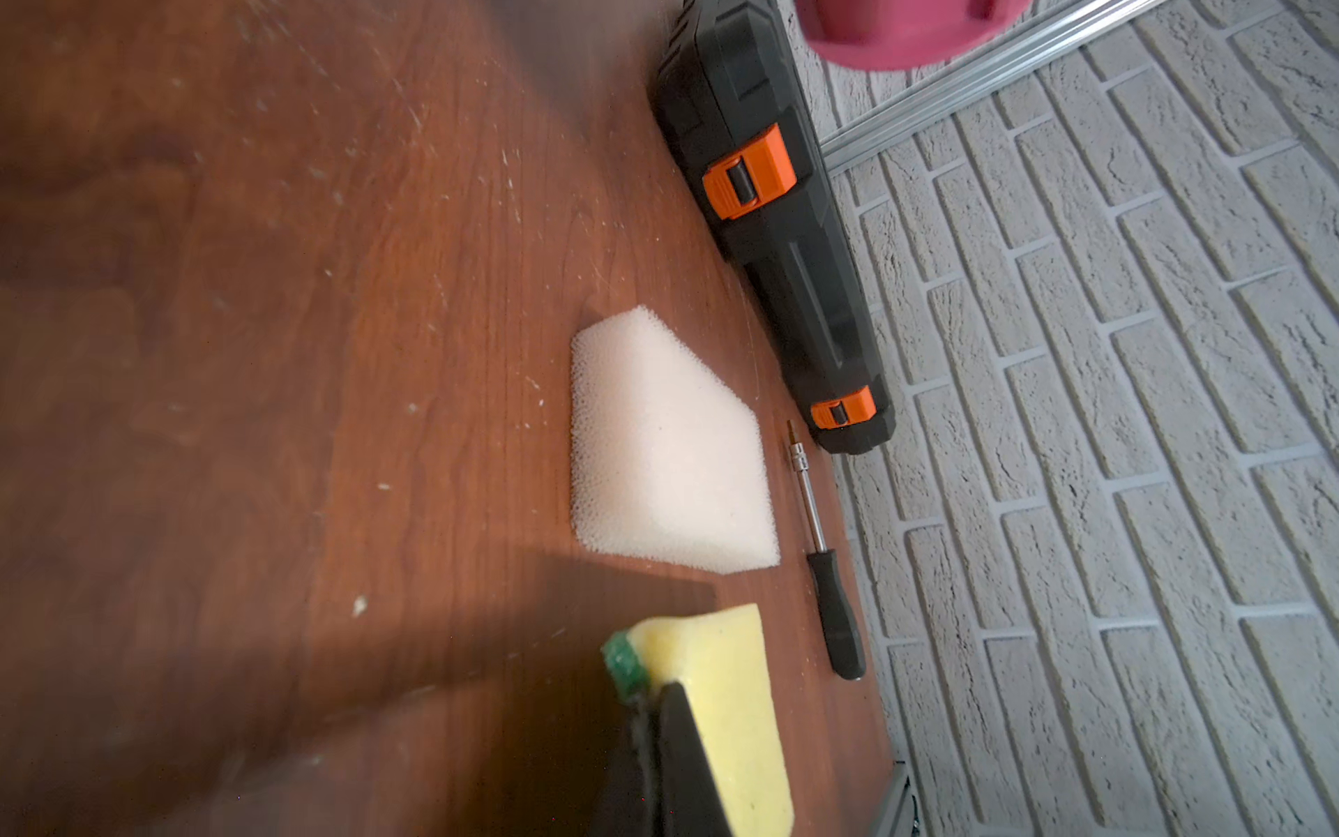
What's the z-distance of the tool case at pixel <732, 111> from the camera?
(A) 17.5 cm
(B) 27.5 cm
(B) 27.5 cm

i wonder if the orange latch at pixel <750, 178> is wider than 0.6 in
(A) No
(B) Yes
(B) Yes

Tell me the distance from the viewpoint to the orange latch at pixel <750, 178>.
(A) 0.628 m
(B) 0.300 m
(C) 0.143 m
(B) 0.300 m

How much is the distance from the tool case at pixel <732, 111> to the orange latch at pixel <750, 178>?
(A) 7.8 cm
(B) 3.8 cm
(B) 3.8 cm

